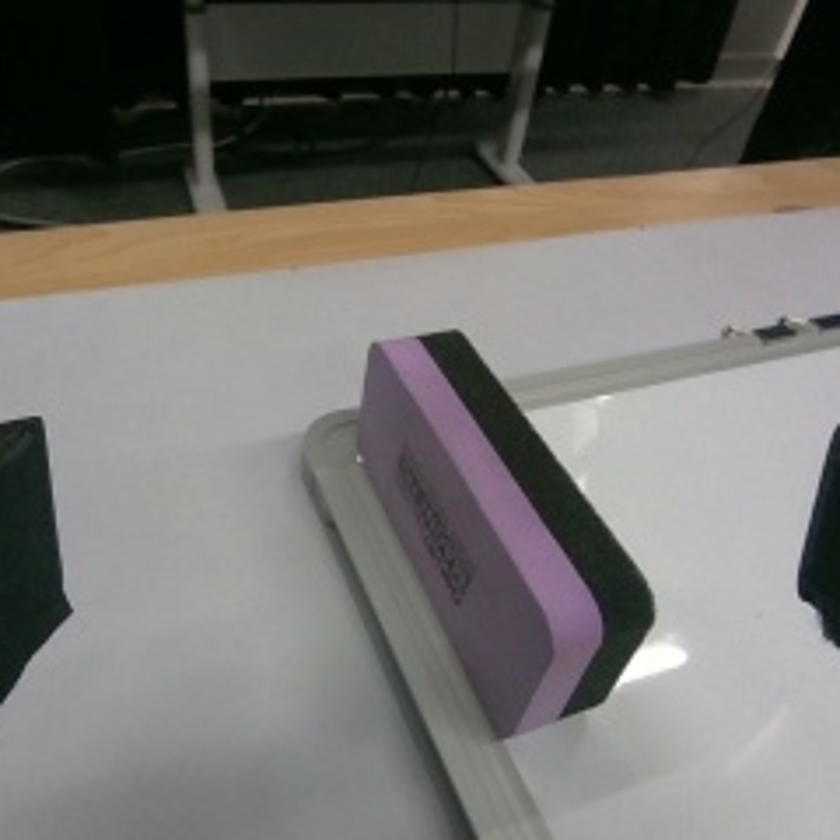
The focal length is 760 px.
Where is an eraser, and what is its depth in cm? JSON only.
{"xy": [533, 586], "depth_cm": 16.3}
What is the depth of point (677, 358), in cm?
31.1
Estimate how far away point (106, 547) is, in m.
0.23
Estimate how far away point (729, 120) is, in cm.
243.4
